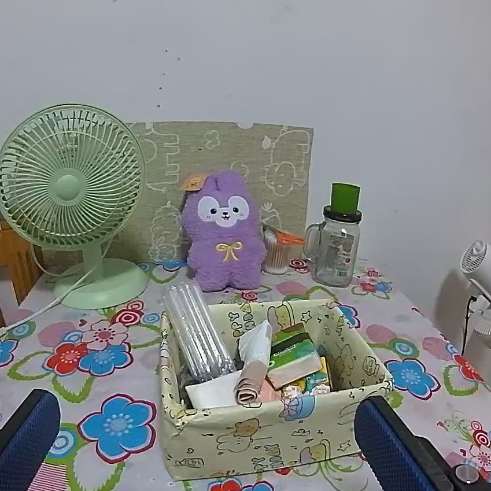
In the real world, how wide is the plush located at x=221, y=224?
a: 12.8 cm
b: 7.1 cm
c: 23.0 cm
a: 12.8 cm
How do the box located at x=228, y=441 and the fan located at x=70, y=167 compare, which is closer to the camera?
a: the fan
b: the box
b: the box
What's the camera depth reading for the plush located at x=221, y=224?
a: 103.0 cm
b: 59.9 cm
b: 59.9 cm
